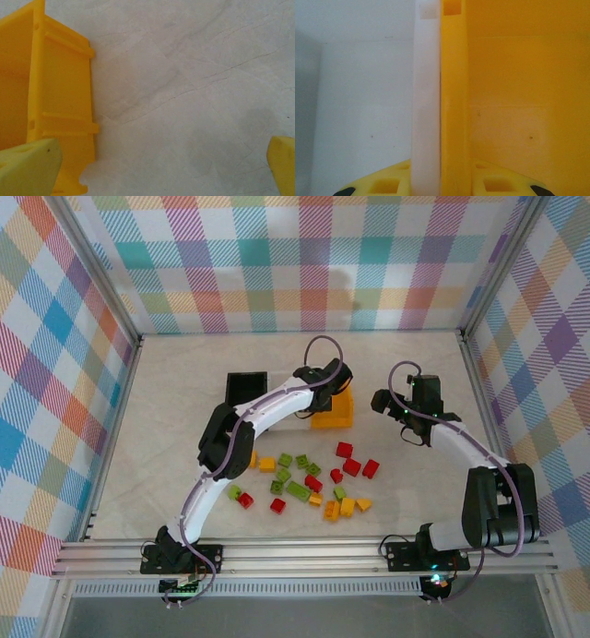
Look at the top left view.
How much lateral travel brings the tool tip in line with the orange bin located at (57, 101) (cm)? Round it. -> left 9
please estimate depth for the orange bin located at (57, 101)
Report lengths in cm. Round it. -> 18
